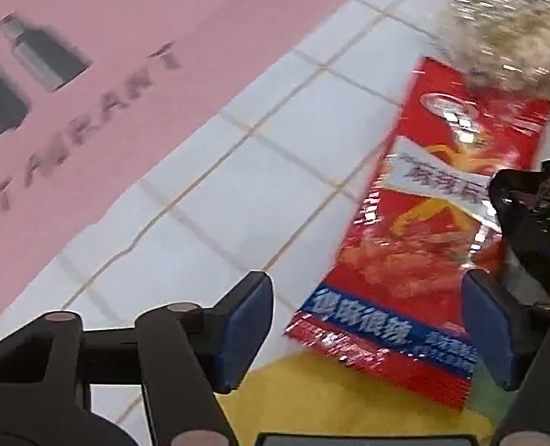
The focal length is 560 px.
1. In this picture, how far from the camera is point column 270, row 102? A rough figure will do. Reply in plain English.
0.24m.
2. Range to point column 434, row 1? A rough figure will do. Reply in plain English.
Close to 0.26m.
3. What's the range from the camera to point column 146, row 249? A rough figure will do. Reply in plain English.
Roughly 0.22m.
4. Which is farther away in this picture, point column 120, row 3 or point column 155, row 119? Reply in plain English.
Point column 120, row 3, by depth.
